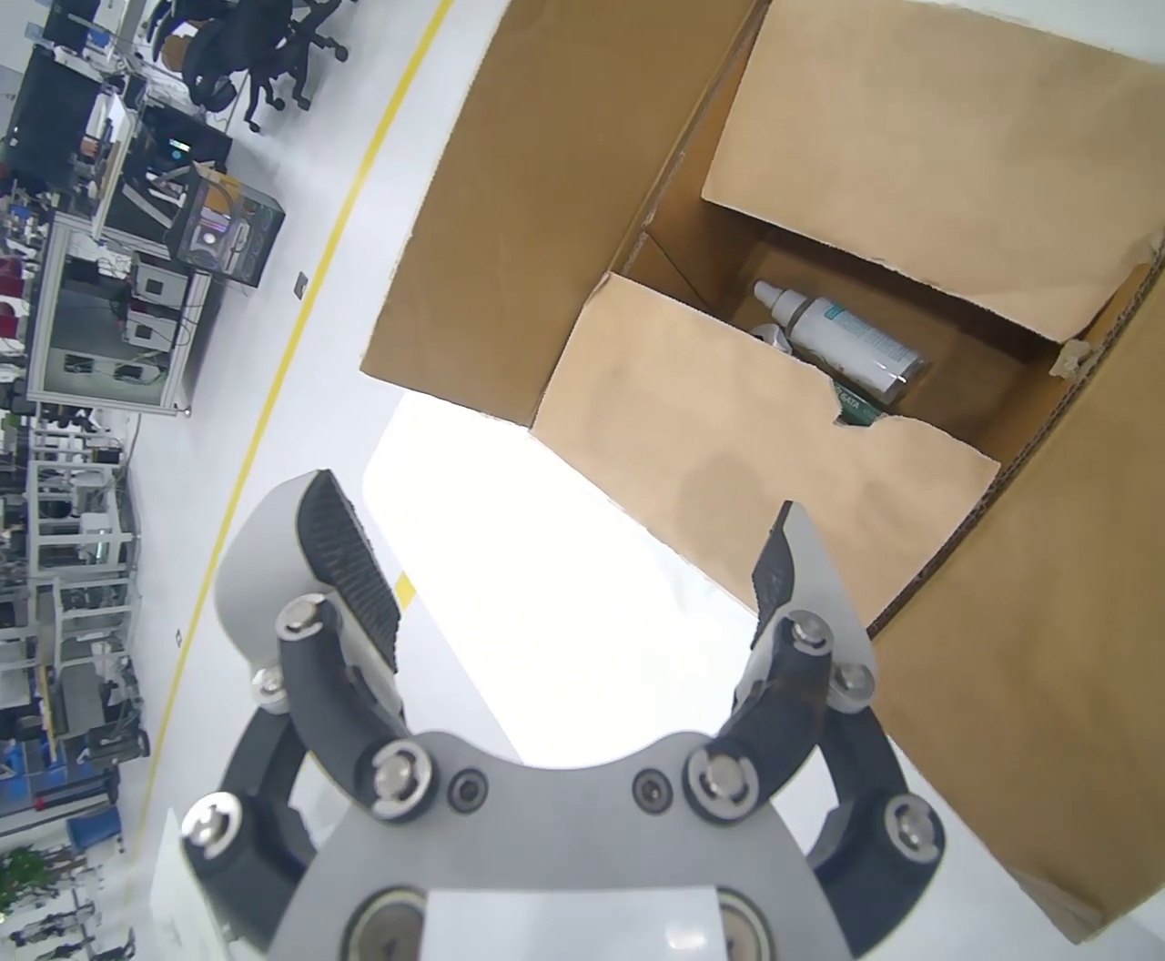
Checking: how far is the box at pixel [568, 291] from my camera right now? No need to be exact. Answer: 28 centimeters.
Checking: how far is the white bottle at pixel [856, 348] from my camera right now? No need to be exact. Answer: 31 centimeters.
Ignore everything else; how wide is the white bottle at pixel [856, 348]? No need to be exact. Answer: 4 centimeters.
